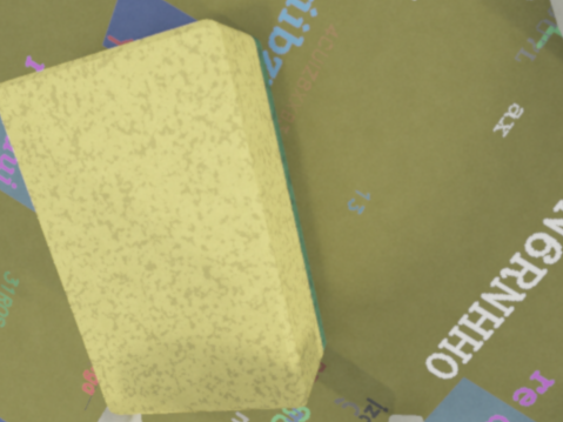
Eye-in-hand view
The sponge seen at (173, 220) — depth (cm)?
Somewhere near 13.0 centimetres.

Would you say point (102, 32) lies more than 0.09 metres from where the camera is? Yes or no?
yes

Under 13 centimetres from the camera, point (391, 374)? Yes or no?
no

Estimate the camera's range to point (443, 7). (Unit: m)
The camera is 0.135 metres from point (443, 7).

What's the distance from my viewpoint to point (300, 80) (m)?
It's 0.150 metres away.

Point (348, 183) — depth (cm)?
15.3 centimetres, roughly.

